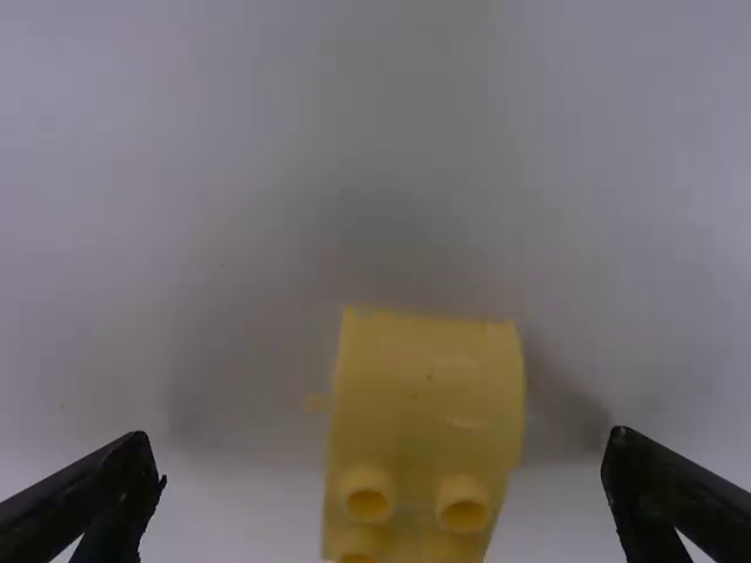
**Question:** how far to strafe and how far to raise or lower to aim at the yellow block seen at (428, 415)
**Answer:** The gripper is lined up with the yellow block seen at (428, 415) once it moves 0.8cm to the right and 2.1cm up.

